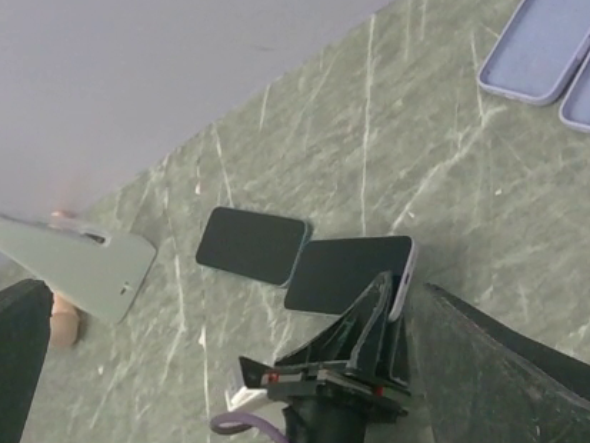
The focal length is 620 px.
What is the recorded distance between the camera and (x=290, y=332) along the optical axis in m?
0.590

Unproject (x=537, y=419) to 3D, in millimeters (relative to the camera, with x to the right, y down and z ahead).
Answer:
(32, 26, 84)

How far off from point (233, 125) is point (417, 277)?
342mm

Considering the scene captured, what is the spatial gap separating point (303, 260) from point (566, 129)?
0.802 feet

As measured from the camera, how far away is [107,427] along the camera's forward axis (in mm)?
703

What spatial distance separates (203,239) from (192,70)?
7.91 inches

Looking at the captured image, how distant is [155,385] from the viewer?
681 millimetres

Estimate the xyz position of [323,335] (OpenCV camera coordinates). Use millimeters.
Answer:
(21, 88, 484)

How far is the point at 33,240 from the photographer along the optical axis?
26.40 inches

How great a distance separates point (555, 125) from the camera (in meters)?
0.502

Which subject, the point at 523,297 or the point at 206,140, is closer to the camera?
the point at 523,297

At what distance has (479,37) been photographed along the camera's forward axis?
580mm

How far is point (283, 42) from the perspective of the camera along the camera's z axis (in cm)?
70.5

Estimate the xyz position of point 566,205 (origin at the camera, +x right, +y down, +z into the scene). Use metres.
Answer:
(0.200, -0.012, 0.473)

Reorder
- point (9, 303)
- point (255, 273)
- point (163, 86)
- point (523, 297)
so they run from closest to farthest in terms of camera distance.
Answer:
point (9, 303)
point (523, 297)
point (255, 273)
point (163, 86)

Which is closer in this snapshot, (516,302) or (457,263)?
(516,302)

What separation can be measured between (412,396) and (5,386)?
16.25 inches

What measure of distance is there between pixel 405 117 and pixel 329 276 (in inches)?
6.88

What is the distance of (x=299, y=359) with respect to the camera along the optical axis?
48.8 cm

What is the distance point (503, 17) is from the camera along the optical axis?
1.880 ft

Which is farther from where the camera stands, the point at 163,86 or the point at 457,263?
the point at 163,86

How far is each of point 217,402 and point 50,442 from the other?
0.956 ft

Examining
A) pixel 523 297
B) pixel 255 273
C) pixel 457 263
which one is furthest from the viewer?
pixel 255 273
